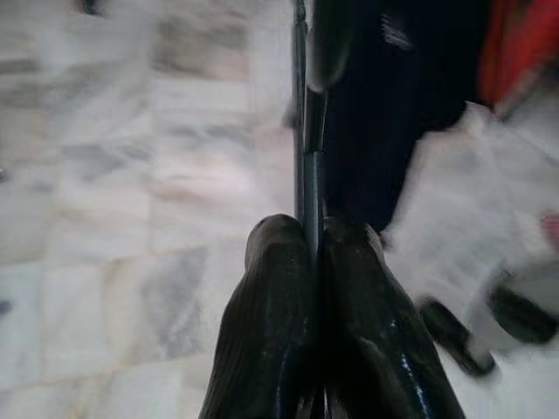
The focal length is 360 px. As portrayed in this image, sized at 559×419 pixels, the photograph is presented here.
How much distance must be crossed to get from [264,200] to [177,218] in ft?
0.721

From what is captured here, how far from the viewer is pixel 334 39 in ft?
0.219

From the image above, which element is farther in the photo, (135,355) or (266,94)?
(266,94)

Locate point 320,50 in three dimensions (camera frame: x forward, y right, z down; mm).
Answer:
(69, 7, -31)

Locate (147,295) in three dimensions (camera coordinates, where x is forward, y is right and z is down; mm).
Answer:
(814, -319, 199)

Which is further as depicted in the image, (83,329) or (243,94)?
(243,94)

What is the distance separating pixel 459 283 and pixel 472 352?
0.176 m

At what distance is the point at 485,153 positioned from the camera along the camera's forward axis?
0.936 metres

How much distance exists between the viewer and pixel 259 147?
3.104ft

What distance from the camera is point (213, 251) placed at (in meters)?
0.846

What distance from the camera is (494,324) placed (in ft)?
1.565

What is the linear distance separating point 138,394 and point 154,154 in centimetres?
57.8

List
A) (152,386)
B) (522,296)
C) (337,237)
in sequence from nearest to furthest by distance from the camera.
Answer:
(337,237) → (522,296) → (152,386)

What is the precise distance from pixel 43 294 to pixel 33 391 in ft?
0.673

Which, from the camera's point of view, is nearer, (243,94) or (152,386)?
(152,386)

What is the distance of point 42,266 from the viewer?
84.3 centimetres

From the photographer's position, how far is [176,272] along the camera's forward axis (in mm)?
830

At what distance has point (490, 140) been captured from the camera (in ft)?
3.115

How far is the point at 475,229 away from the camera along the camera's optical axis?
2.817ft

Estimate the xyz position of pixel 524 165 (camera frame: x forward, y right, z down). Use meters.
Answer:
(0.919, 0.625, -0.115)

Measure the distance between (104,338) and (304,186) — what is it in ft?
2.823

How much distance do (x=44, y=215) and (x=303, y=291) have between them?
1027mm

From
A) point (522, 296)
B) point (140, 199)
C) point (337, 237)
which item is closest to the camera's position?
point (337, 237)
